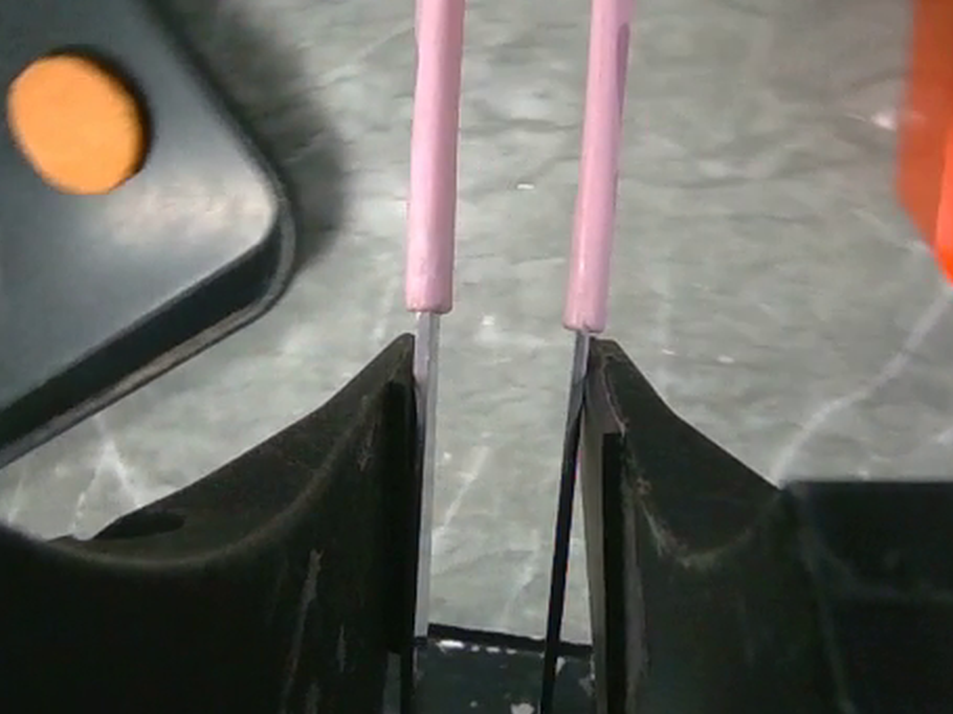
Does the round orange cookie at (x=74, y=109) have a width smaller than 2.8 centimeters?
Nope.
Centring the round orange cookie at (x=74, y=109) horizontally in the frame: does it need to travel right or left?
right
